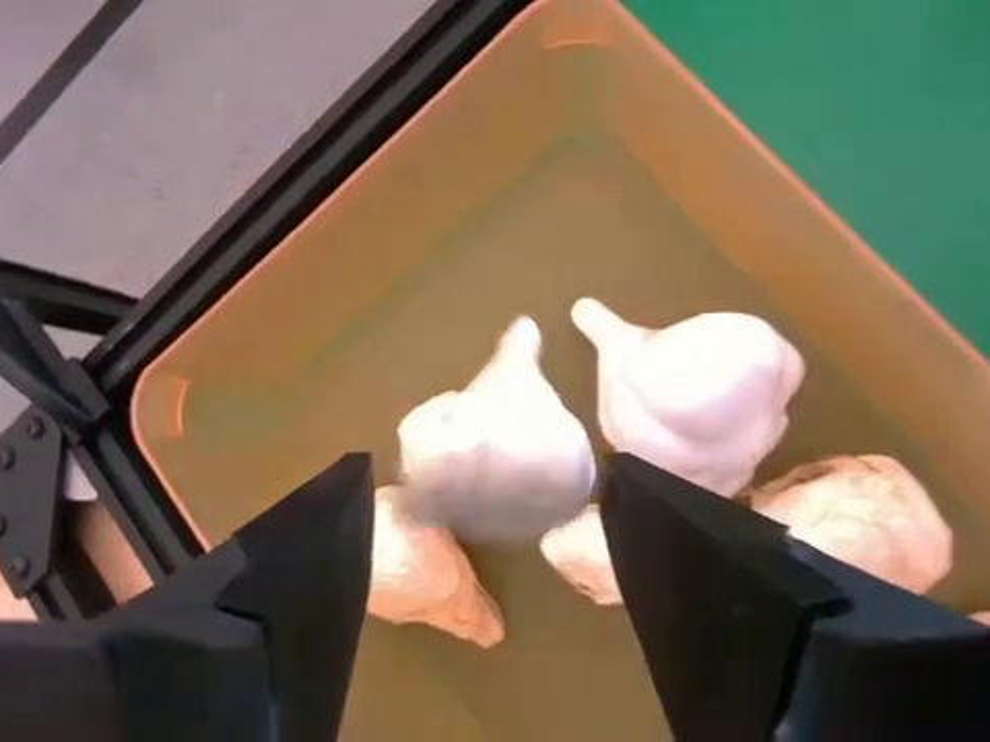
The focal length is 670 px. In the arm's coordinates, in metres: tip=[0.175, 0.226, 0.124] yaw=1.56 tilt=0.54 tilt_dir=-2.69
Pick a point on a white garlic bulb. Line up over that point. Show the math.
White garlic bulb: pixel (574, 545)
Going straight down, the gripper lands at: (544, 481)
Error right in the picture: about 0.007 m
Error up in the picture: about -0.019 m
Picture right, in the arm's axes = (cos(yaw), sin(yaw)) = (cos(1.56), sin(1.56)) = (0.011, 1.000)
Picture up, in the arm's axes = (-sin(yaw), cos(yaw)) = (-1.000, 0.011)
Move = error right * picture right + error up * picture up = 0.007 * (0.011, 1.000) + (-0.019) * (-1.000, 0.011) = (0.019, 0.007) m
Target = tip + move = (0.175, 0.226) + (0.019, 0.007) = (0.194, 0.233) m
Length of the move = sqrt(0.019^2 + 0.007^2) = 0.02025 m
Lined up before the move (within 0.02 m)? 0.02025 >= 0.02, so no
